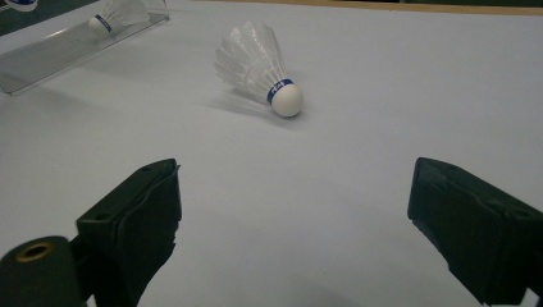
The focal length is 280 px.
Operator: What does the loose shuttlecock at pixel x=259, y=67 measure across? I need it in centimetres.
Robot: about 4.7 centimetres
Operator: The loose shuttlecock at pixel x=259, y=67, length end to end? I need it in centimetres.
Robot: about 7.4 centimetres
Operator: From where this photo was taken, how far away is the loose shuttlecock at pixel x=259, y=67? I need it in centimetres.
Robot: about 22.0 centimetres
